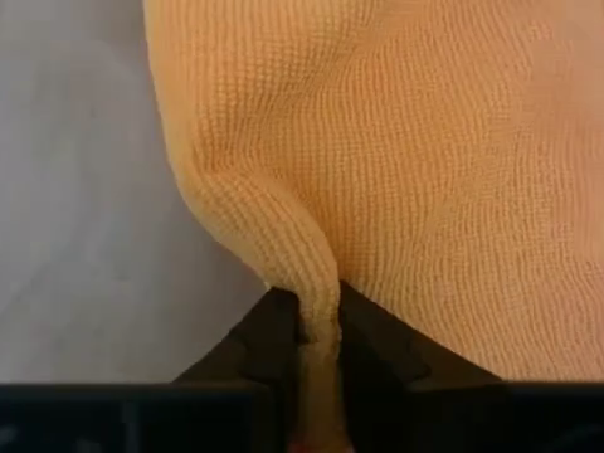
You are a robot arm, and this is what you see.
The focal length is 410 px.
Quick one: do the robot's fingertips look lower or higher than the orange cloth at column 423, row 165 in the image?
The robot's fingertips are lower in the image.
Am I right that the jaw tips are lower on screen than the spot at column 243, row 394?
No.
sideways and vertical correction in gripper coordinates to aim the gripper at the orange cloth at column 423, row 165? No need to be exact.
It's 3 centimetres right and 3 centimetres up in the gripper's frame.
